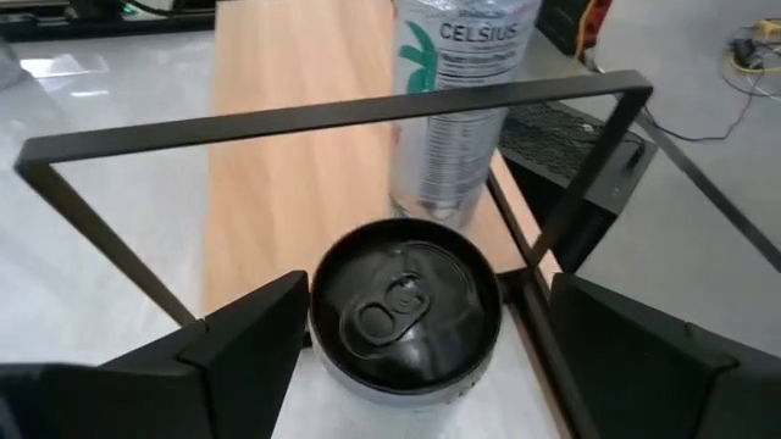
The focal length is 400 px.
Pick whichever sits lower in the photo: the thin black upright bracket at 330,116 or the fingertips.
the fingertips
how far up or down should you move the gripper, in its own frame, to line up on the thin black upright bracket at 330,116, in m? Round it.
0.04 m up
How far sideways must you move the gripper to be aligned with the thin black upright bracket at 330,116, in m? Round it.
0.03 m left
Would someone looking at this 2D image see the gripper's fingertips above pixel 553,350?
yes
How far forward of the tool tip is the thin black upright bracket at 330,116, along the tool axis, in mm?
31 mm
